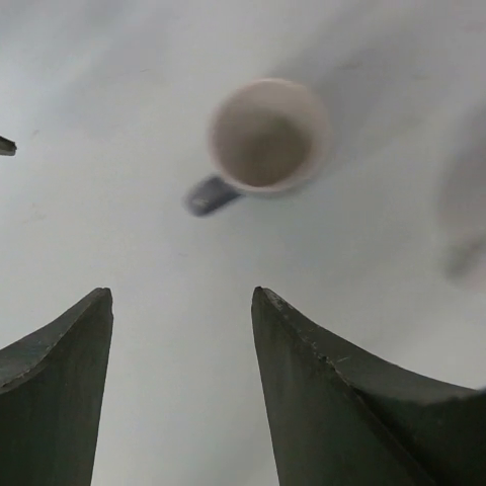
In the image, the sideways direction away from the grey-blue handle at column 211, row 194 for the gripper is left.
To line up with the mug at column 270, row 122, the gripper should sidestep right.
